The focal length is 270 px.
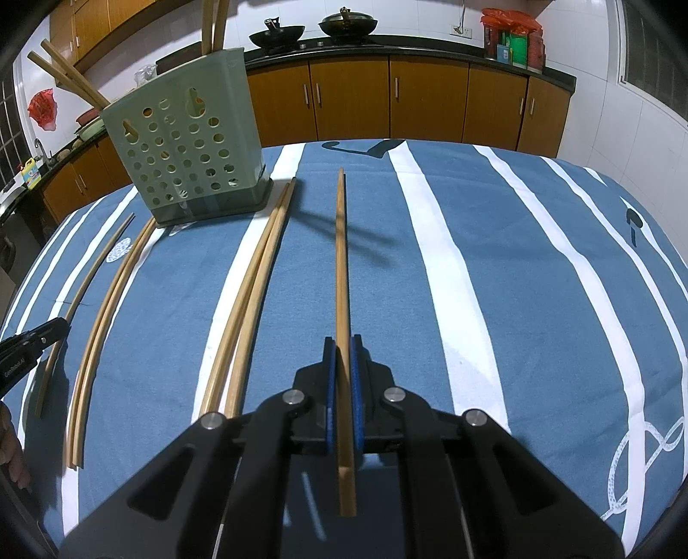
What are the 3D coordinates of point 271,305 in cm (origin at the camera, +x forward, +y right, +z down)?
(15.3, -4.2, 1.5)

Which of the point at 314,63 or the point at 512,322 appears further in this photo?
the point at 314,63

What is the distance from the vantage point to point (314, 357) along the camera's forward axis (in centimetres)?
13.0

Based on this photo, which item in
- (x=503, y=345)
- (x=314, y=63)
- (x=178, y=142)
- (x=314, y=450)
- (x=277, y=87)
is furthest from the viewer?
(x=277, y=87)

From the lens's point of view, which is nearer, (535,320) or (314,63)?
(535,320)

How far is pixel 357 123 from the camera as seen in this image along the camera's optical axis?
1.184 m

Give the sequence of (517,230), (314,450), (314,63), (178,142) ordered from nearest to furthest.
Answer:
(314,450)
(178,142)
(517,230)
(314,63)

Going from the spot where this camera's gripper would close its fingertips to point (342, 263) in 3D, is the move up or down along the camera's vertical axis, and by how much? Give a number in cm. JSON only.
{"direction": "up", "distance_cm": 4.7}

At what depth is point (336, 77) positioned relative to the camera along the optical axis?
987 millimetres

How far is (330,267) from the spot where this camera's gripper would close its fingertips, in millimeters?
61

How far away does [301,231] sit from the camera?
0.197 meters

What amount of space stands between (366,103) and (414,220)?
1.224 m

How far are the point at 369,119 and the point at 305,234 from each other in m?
1.259

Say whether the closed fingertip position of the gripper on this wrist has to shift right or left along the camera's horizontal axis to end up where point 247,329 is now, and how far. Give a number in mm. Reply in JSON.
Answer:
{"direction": "left", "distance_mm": 54}

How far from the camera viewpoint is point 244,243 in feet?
0.634

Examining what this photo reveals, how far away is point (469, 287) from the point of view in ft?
0.497

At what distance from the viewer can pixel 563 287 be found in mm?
144

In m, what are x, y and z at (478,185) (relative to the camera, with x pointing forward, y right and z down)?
(0.234, 0.141, -0.098)

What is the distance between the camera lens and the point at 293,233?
0.643ft

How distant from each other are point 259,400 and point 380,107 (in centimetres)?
137.7

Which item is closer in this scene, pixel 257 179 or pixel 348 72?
pixel 257 179

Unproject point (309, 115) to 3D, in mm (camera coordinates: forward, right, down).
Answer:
(1142, -163, -832)

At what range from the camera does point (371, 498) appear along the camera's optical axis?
0.083 m

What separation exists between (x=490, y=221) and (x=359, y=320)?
0.476ft

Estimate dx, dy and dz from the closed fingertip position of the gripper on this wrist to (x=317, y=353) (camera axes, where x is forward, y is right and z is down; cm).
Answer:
(0.2, -1.4, 0.1)

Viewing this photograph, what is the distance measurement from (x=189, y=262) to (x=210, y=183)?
2.80 inches

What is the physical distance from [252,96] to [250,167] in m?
1.237
